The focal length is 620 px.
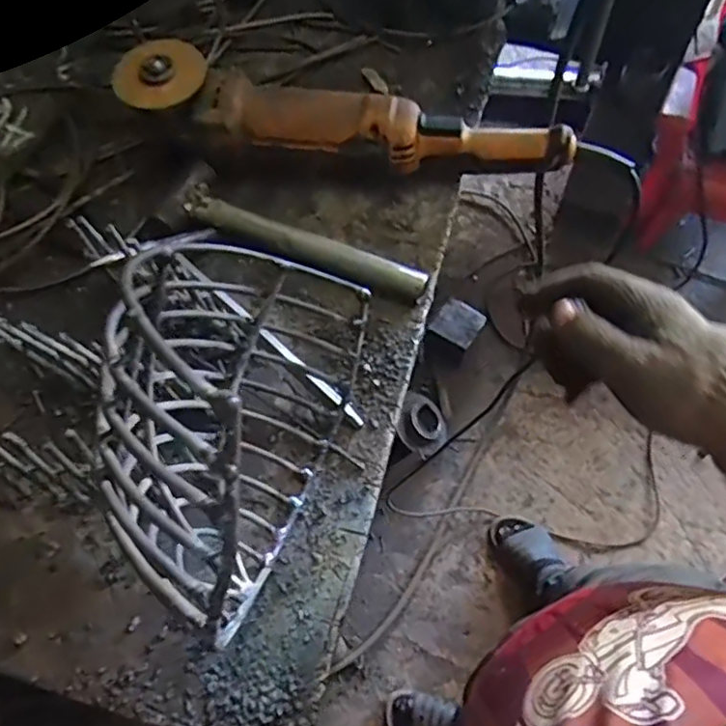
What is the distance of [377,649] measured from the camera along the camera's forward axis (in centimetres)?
120.3

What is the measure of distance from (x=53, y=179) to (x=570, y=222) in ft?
4.11

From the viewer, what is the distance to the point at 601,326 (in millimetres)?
352

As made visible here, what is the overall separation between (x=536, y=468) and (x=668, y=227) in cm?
68.2

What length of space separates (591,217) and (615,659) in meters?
1.33

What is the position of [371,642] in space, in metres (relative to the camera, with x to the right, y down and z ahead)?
(0.016, 0.546, 1.208)

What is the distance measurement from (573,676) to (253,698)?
19.6 cm

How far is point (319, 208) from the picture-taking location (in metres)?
0.56

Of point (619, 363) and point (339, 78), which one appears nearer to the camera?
point (619, 363)

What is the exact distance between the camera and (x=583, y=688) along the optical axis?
0.927 feet

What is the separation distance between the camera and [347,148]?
51.7 cm

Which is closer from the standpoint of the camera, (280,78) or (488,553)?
(280,78)

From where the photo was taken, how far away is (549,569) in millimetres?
1131

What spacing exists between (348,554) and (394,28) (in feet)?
1.78

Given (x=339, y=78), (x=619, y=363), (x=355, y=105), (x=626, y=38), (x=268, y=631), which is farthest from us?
(x=626, y=38)

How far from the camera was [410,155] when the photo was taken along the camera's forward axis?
0.52 meters

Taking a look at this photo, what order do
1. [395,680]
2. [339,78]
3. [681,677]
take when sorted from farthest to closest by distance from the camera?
[395,680] → [339,78] → [681,677]

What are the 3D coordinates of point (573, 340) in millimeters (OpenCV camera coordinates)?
(122, -13, 360)

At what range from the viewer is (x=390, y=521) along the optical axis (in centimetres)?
127.7

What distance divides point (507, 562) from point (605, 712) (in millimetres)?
1063

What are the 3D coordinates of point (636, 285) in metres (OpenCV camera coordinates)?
(0.162, -0.046, 0.369)

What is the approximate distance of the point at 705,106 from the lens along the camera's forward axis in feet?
4.43

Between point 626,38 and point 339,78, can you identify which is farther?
point 626,38
